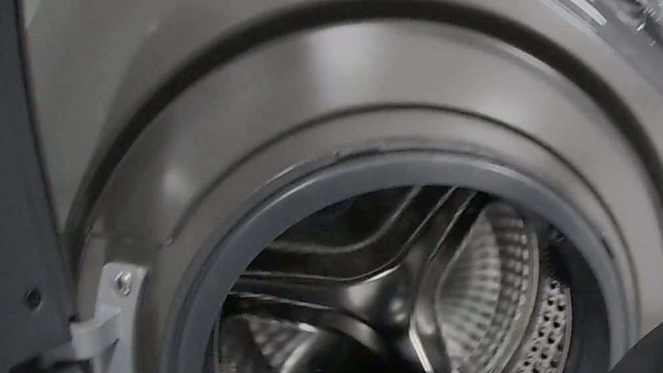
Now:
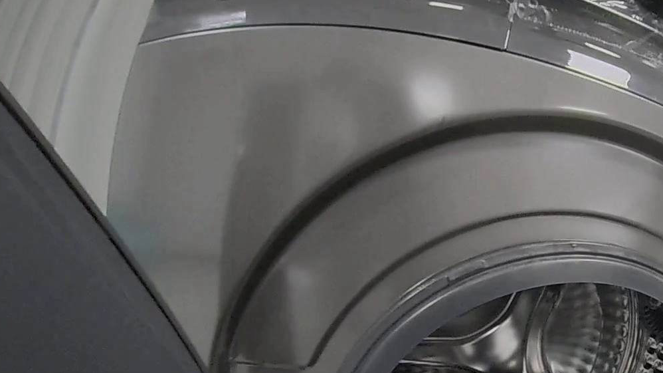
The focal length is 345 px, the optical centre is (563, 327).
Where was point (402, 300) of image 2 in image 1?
[282, 175]
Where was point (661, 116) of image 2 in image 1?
[591, 45]
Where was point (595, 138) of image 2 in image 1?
[522, 49]
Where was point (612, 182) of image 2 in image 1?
[531, 97]
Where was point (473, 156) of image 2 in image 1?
[393, 36]
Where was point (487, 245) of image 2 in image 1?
[387, 130]
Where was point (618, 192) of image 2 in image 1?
[535, 109]
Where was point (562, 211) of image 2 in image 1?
[474, 113]
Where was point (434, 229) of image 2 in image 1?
[333, 102]
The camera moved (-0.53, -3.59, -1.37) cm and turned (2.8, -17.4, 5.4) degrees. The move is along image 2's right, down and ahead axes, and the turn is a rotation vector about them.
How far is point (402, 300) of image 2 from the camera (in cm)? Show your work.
Same point in image 1: (282, 175)
Lens distortion: too large to triangulate
Estimated depth ≈ 16.4 cm
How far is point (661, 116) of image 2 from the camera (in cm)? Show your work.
Same point in image 1: (591, 45)
Lens distortion: too large to triangulate
Estimated depth ≈ 17.5 cm
